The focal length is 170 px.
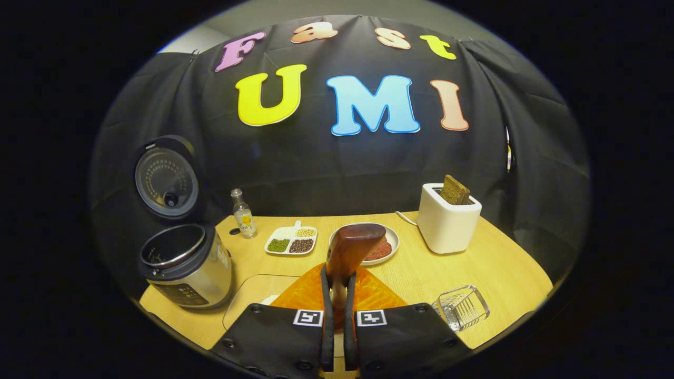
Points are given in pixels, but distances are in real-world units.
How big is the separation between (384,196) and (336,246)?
2.146 ft

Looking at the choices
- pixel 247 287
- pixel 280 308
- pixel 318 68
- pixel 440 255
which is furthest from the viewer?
pixel 318 68

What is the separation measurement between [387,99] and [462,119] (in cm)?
39.8

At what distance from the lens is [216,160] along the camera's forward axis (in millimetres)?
647

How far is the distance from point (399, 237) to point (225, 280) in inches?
20.26

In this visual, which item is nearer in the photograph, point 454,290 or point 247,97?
point 454,290

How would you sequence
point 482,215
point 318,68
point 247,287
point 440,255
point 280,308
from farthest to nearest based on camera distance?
1. point 482,215
2. point 318,68
3. point 440,255
4. point 247,287
5. point 280,308

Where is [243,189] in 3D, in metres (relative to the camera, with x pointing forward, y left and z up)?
(0.706, 0.461, 0.018)

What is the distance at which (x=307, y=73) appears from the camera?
21.61 inches

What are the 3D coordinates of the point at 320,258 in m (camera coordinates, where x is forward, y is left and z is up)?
(0.443, 0.054, -0.209)

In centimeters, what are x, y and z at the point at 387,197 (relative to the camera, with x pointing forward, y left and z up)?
(71.8, -20.7, -2.3)

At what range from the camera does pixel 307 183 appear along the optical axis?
70.5cm

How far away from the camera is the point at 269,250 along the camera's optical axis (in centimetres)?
46.3

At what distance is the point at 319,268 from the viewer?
0.123 m

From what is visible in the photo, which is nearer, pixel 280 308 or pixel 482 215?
pixel 280 308

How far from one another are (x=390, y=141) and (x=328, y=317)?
2.264 ft

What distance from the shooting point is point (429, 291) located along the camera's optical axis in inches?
10.51

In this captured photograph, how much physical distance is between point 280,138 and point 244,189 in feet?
1.052

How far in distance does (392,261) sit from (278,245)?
1.153 ft

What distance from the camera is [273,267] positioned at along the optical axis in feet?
1.303

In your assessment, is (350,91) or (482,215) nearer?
(350,91)

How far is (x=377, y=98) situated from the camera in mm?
584

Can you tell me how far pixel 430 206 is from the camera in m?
0.440
